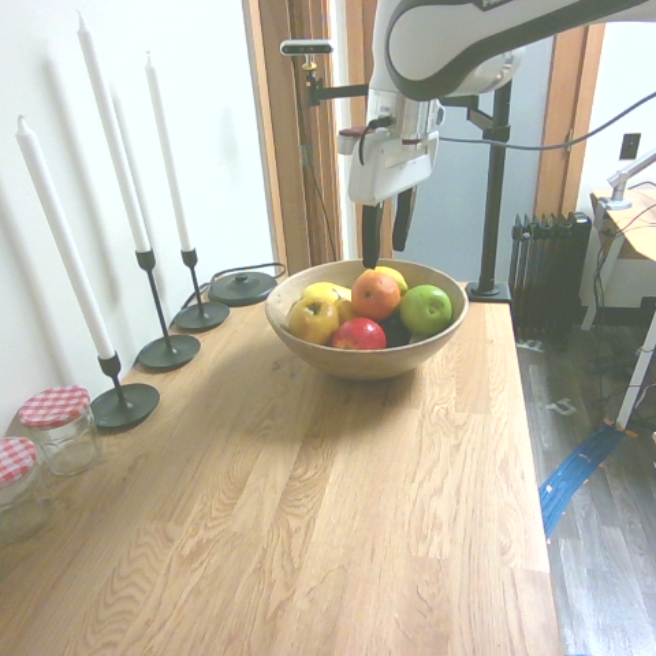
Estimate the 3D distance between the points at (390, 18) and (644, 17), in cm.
26.1
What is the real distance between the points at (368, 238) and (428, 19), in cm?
27.6
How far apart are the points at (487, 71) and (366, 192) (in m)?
0.176
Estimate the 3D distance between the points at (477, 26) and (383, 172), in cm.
19.5
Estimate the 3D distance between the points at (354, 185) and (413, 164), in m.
0.122
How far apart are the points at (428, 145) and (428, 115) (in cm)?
10.1
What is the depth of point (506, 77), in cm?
58.2
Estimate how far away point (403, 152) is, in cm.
68.3
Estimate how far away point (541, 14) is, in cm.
45.2
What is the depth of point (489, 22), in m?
0.472
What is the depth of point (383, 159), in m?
0.629
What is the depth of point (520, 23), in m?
0.462
